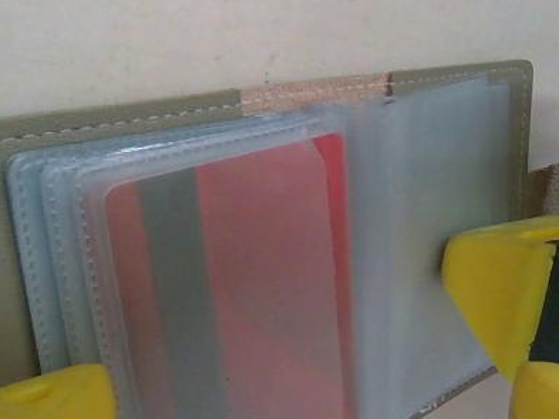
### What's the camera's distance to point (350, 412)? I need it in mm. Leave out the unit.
148

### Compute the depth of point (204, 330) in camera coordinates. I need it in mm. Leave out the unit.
114

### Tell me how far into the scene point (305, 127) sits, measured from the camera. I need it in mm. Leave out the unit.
119

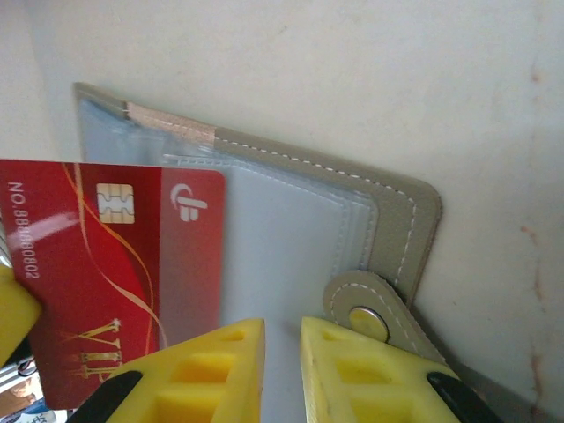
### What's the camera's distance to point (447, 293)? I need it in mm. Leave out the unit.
68

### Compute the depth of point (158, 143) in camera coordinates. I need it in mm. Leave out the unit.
123

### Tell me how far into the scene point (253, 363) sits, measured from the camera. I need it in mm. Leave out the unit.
68

